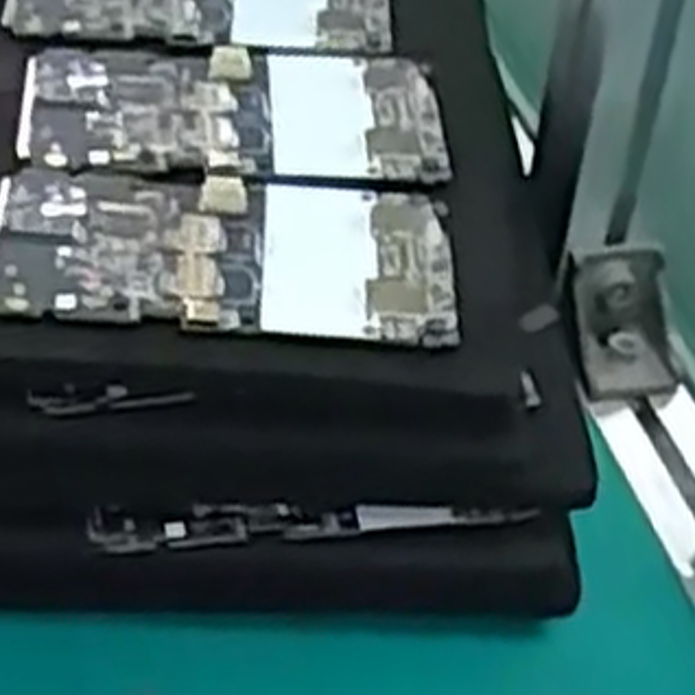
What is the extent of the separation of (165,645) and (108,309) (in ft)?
0.365

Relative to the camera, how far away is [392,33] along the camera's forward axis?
56.6 centimetres

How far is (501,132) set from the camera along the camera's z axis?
600 mm

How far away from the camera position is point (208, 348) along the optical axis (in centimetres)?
43.5

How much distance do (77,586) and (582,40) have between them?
25.0 cm

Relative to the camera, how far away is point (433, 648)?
1.596 feet

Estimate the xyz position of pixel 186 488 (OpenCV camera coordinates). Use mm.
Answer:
(-46, 40, 455)

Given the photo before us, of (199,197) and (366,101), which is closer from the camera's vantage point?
(199,197)

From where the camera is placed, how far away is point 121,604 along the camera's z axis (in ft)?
1.560

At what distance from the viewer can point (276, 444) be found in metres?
0.445

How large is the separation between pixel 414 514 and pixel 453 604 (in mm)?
34

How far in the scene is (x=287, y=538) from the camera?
1.527 feet

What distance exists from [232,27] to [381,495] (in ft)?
0.595

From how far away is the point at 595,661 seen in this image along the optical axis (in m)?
0.488

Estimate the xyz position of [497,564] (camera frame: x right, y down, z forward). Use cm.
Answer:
(4.4, 6.4, 47.5)

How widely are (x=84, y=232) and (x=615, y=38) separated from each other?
0.199 metres

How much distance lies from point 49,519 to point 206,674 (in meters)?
0.072

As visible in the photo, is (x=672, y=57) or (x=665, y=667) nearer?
(x=665, y=667)

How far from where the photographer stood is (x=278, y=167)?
50.0 cm

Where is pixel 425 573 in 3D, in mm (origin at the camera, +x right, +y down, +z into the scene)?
(23, 67, 475)

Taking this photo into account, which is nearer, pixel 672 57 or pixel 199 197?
pixel 199 197
